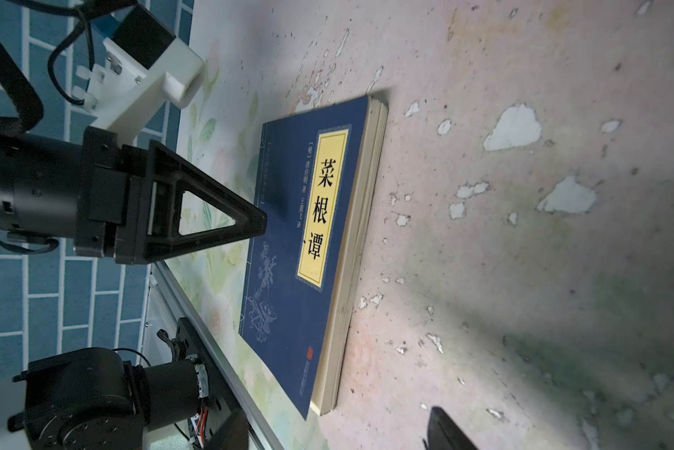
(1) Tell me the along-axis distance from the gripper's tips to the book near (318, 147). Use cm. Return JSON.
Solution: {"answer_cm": 14.1}
